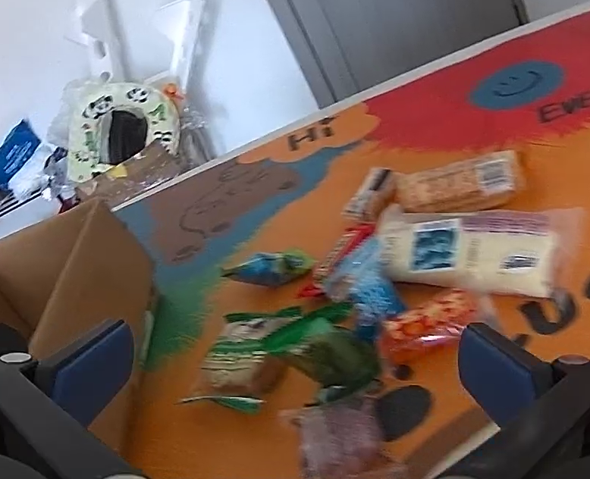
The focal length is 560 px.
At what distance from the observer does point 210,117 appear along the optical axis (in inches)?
80.60

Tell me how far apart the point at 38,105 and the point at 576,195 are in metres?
2.084

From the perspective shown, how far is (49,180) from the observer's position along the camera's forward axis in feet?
5.902

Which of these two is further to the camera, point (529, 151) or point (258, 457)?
point (529, 151)

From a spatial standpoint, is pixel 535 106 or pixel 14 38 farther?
pixel 14 38

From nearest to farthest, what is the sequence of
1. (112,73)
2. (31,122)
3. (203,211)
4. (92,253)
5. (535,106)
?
(92,253) → (535,106) → (203,211) → (112,73) → (31,122)

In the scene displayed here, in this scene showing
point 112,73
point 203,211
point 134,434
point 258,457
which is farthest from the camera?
point 112,73

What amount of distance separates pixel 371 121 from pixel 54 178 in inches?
60.44

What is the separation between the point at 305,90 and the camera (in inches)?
79.06

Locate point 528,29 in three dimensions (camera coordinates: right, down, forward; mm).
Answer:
(262, -229, 562)

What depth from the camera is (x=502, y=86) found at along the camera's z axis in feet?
1.599

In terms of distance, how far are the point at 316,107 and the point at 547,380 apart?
202.1 cm

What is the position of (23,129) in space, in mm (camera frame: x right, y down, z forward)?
(-1058, -411, 1997)

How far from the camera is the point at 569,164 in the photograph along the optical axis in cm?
36.0

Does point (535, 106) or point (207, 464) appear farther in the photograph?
point (535, 106)

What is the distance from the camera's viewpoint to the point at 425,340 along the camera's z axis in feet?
0.926

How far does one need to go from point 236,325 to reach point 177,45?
1.626 m

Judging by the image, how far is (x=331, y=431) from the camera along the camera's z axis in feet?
0.832

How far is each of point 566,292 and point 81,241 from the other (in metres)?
0.305

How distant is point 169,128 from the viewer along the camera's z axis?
5.721 feet

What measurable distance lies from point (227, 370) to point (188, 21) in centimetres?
165.2

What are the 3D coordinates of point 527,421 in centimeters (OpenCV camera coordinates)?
(3.3, 2.6, 7.3)

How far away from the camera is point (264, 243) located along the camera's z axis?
1.499 ft
